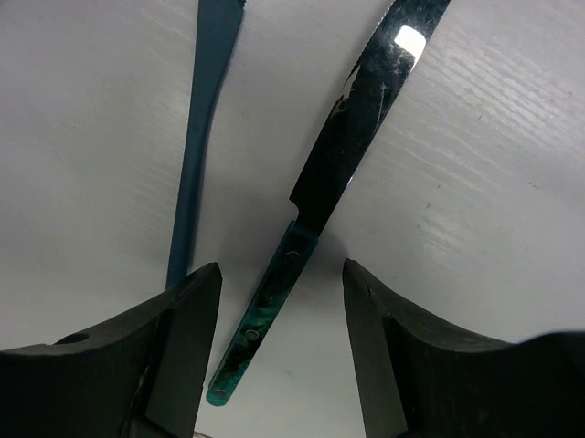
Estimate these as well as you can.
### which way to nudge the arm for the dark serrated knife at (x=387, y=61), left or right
Right.

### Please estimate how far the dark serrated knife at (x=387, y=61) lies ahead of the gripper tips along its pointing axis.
25 mm.

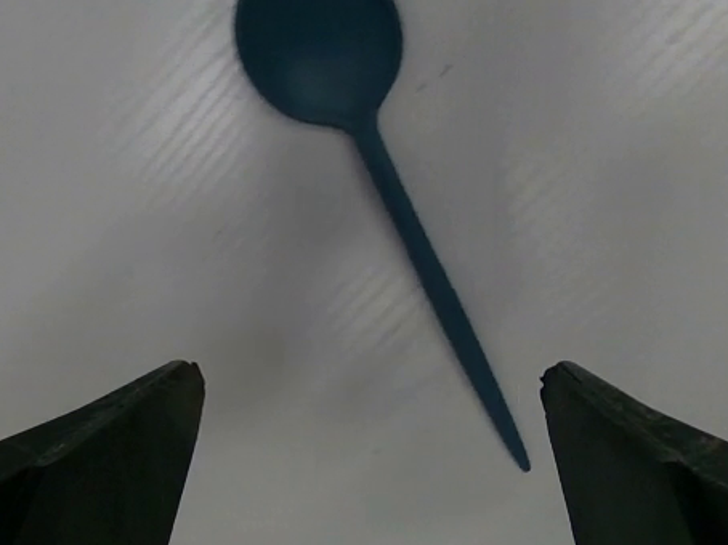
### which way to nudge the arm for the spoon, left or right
Left.

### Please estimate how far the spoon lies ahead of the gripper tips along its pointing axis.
75 mm.

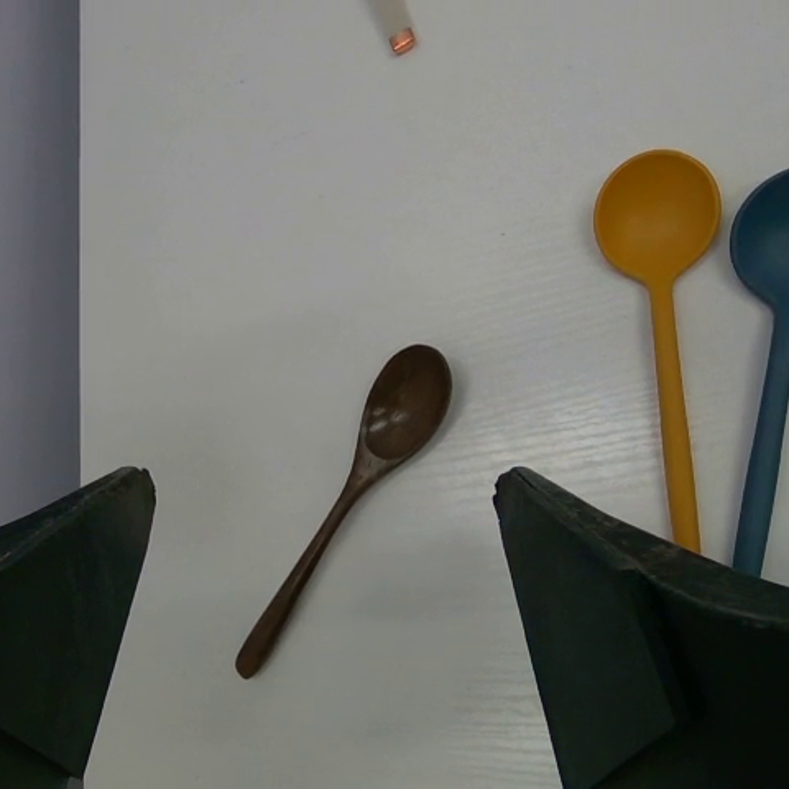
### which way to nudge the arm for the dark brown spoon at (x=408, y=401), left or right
Right.

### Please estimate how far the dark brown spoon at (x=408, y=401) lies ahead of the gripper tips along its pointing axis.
77 mm.

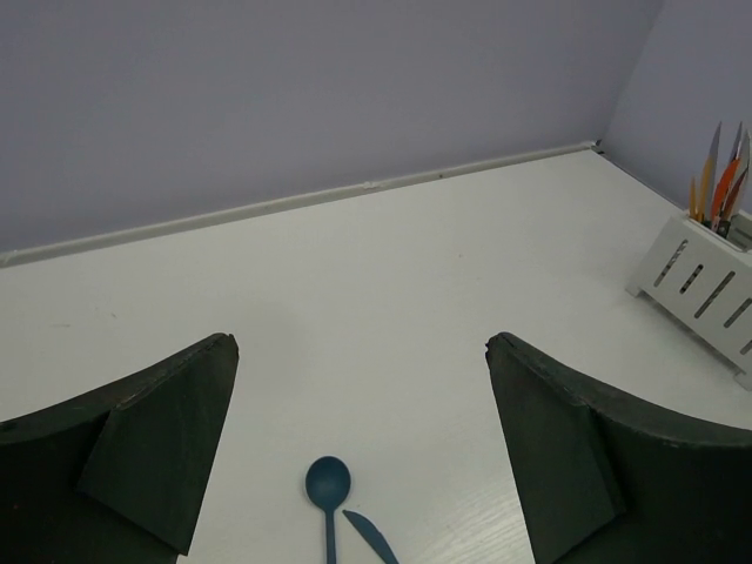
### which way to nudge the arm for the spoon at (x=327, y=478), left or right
Left.

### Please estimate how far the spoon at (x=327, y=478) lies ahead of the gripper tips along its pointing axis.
49 mm.

